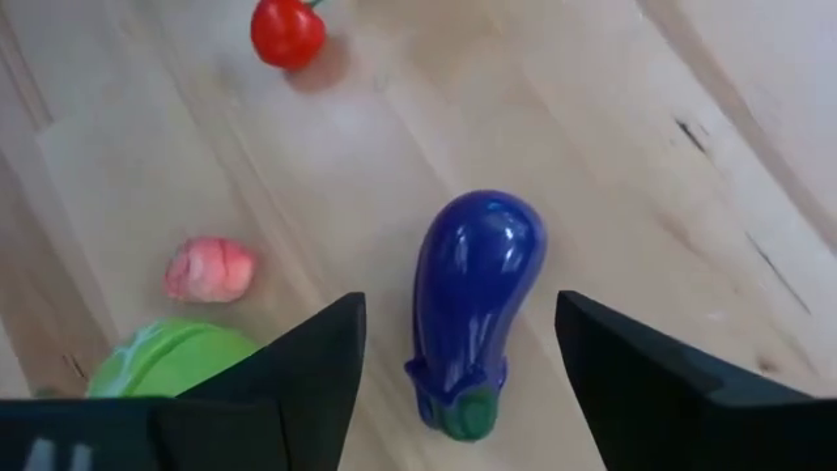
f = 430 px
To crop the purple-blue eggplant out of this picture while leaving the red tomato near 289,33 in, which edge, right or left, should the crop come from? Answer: right
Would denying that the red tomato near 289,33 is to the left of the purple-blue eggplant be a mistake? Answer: yes
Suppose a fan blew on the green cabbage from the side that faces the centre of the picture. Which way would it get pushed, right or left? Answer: left
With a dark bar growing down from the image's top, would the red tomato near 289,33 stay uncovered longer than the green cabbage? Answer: no
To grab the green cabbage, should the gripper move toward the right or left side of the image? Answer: left
